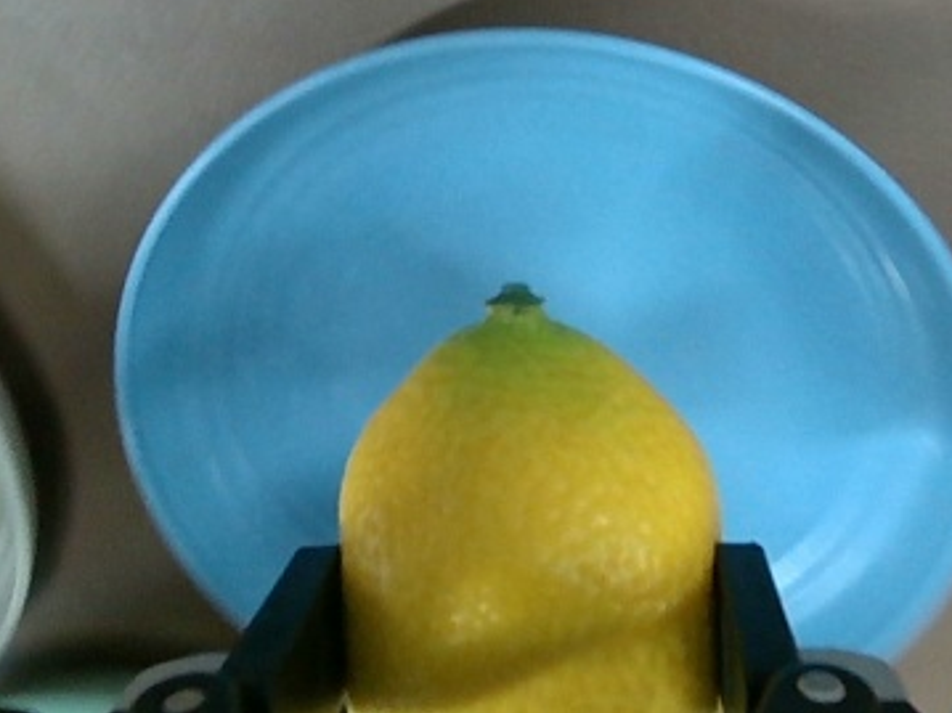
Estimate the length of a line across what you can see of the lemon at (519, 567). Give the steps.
Real span ≈ 5.3 cm
Edges: (343, 567), (712, 567)
Span in pixels = 712 − 343 = 369 px
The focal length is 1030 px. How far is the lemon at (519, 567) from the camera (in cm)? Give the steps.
Depth = focal length × real span / span in pixels = 1030 × 5.3 / 369 = 14.8 cm
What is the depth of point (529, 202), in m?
0.23
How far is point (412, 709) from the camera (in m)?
0.14
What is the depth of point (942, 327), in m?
0.22
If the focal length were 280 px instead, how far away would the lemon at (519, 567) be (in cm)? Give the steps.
Depth = focal length × real span / span in pixels = 280 × 5.3 / 369 = 4.0 cm
